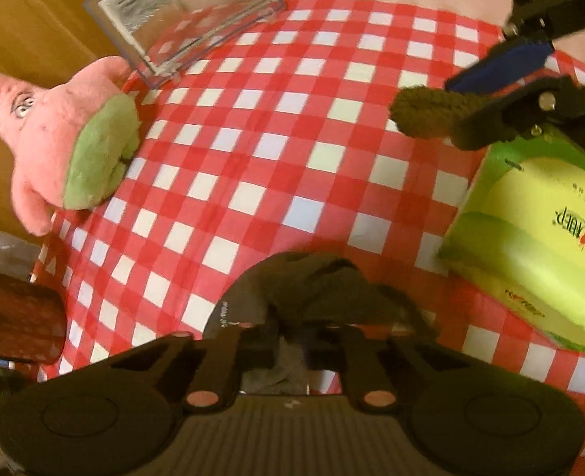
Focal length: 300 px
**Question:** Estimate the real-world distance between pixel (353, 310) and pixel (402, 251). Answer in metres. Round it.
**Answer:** About 0.10 metres apart.

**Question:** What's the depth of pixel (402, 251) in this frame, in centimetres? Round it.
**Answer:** It's about 21 centimetres away.

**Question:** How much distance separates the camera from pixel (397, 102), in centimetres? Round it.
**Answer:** About 12 centimetres from the camera.

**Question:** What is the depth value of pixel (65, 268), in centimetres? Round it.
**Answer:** Maybe 32 centimetres.

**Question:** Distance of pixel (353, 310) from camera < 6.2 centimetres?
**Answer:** No

